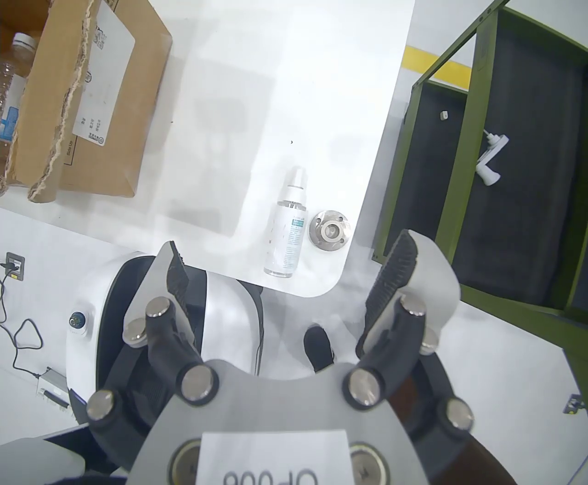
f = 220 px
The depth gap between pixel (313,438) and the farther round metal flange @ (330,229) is 26.0 cm.
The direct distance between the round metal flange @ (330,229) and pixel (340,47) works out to 25.3 cm.
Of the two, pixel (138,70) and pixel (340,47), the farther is pixel (340,47).
